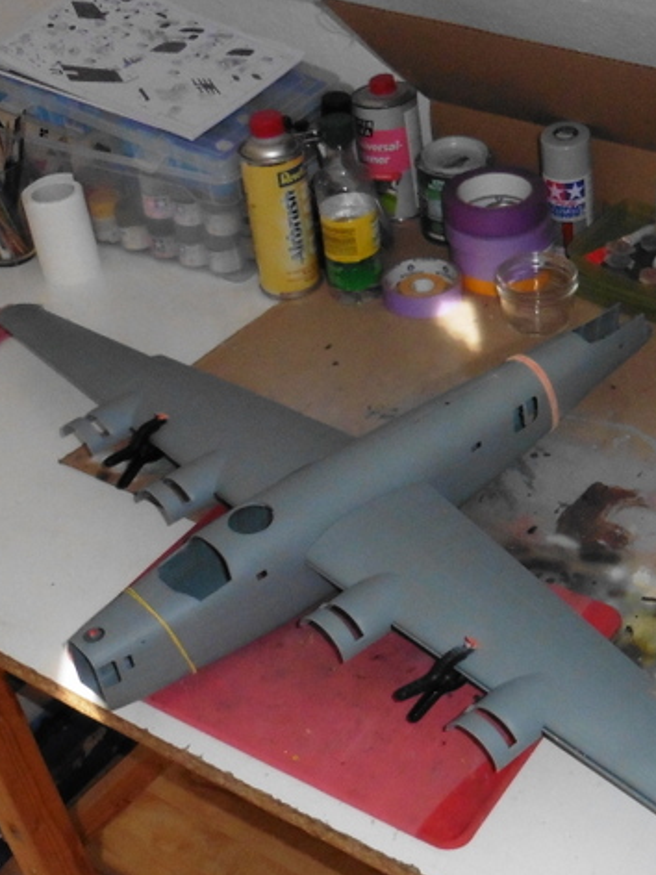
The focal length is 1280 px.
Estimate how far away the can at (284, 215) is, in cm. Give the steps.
Endpoints: (266, 108), (293, 298)
Physical size ≈ 20.8 cm
Apparent size = √((293 - 266)² + (298 - 108)²) = 192 px
Distance from the camera = focal length × physical size / apparent size = 1280 × 20.8 / 192 = 138.7 cm
